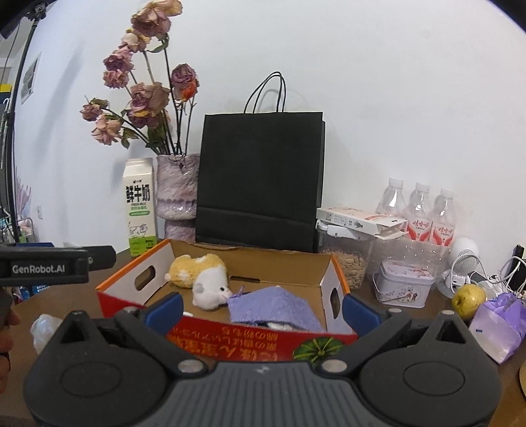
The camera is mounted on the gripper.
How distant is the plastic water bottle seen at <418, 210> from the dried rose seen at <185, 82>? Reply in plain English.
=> Straight line: 52.2 centimetres.
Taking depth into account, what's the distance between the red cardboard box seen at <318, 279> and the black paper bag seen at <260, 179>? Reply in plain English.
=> Straight line: 21.7 centimetres.
